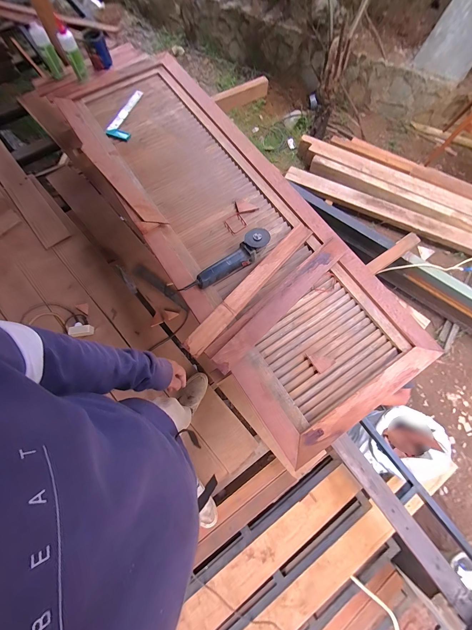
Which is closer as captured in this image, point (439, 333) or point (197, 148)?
point (197, 148)

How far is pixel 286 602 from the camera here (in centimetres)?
129.8

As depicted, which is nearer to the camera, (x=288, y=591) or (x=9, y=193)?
(x=288, y=591)

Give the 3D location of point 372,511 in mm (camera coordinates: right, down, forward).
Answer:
(725, 1039, 1381)

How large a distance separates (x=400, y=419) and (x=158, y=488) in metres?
1.539

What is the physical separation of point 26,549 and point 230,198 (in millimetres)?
1059

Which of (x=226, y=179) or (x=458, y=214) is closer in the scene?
(x=226, y=179)

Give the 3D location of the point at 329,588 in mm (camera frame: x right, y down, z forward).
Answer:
(479, 1395, 1333)

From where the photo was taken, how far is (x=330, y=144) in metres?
2.315

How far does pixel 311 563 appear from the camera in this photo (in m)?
1.292

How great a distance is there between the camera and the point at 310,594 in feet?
4.298

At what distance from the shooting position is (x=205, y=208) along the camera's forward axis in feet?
3.353

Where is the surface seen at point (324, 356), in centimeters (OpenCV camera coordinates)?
(28.3, 13.4, 84.0)

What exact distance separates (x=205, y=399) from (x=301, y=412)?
613 millimetres

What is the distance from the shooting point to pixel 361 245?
197.9 cm

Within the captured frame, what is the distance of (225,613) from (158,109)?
2292 mm

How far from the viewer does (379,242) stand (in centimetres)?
180.7

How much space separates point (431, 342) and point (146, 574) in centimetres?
93.6

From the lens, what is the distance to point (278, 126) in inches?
94.88

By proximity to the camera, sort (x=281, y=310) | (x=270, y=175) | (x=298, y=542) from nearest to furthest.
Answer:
(x=281, y=310), (x=270, y=175), (x=298, y=542)

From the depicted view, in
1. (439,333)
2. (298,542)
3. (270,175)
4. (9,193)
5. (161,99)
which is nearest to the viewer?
(270,175)

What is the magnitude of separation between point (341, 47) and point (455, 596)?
302.7 cm

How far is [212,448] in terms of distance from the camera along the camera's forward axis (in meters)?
1.211
